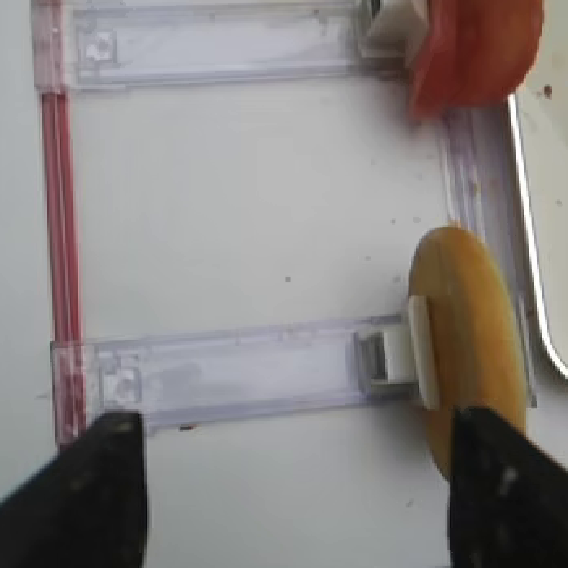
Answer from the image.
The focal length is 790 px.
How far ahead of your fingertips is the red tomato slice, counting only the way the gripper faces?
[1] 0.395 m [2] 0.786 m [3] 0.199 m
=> [3]
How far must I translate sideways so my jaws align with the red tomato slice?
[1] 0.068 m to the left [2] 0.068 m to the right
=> [2]
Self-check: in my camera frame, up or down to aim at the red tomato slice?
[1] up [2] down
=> [1]
